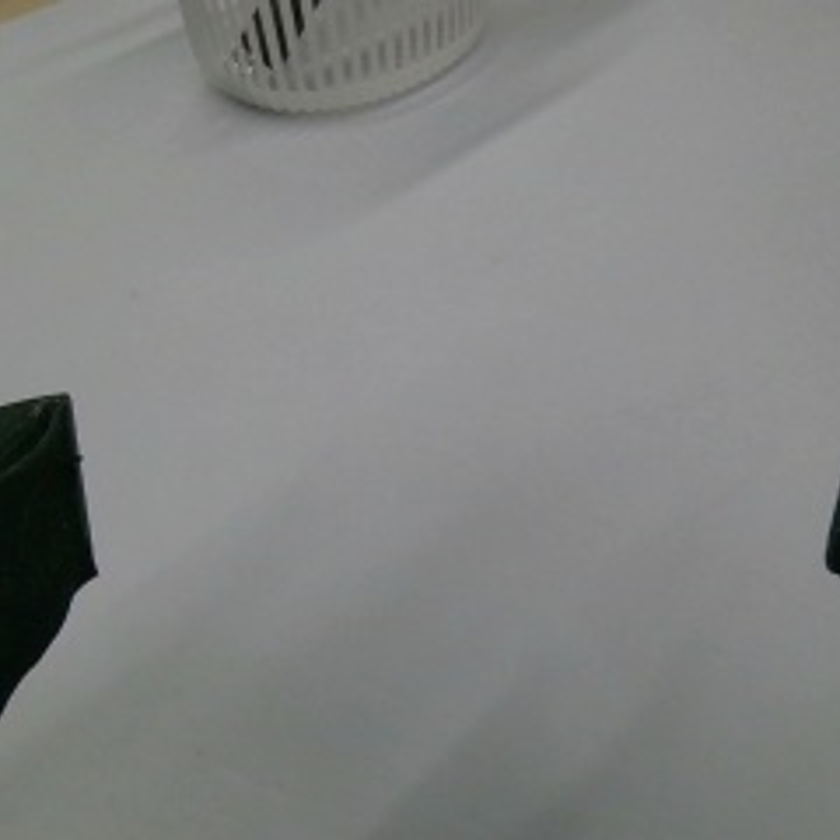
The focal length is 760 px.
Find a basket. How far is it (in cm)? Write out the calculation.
Pixel: (341, 50)
Opposite edges: (197, 57), (463, 57)
Size in pixels = 463 − 197 = 266 px
Actual size ≈ 10.4 cm
Distance from the camera = focal length × actual size / size in pixels = 760 × 10.4 / 266 = 29.7 cm
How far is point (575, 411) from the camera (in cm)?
19.5
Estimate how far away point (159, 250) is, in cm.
24.8
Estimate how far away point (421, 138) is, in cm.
28.0
